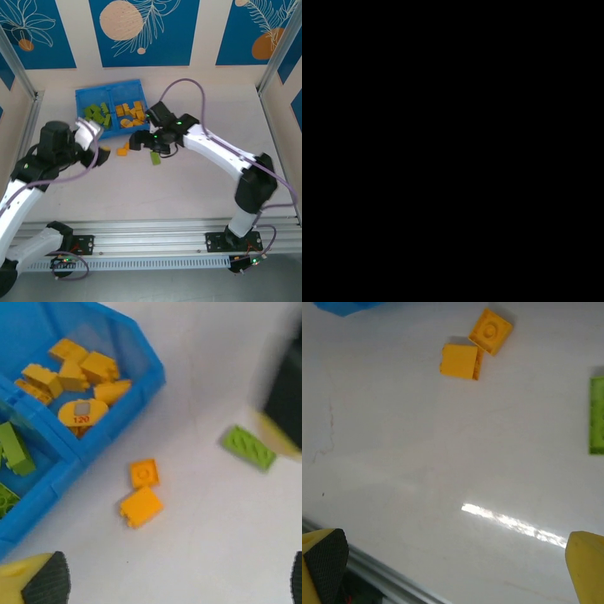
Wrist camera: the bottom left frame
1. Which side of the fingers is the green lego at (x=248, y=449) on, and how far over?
right 3.4in
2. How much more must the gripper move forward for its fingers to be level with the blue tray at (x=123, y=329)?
around 13.7in
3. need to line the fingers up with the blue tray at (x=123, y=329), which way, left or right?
left
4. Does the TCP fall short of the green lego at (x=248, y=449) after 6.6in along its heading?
yes
